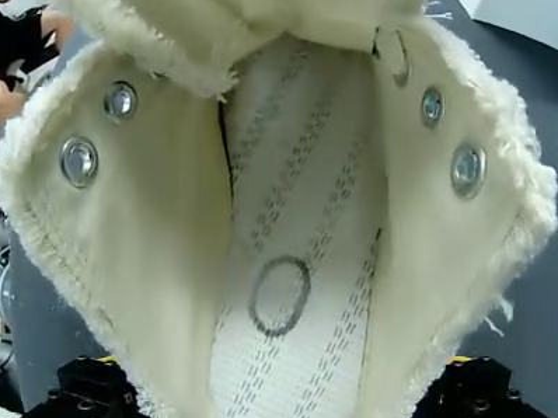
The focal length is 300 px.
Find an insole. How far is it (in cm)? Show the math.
Location: (309, 181)
Opposite edges: (231, 250), (375, 258)
Size in pixels = sqrt((375 - 231)**2 + (258 - 250)**2) = 144 px
Actual size ~ 6.1 cm
Depth = focal length * actual size / size in pixels = 300 * 6.1 / 144 = 12.7 cm
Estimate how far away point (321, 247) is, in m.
0.122
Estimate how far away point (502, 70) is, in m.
0.149
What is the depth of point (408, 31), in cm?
5.4
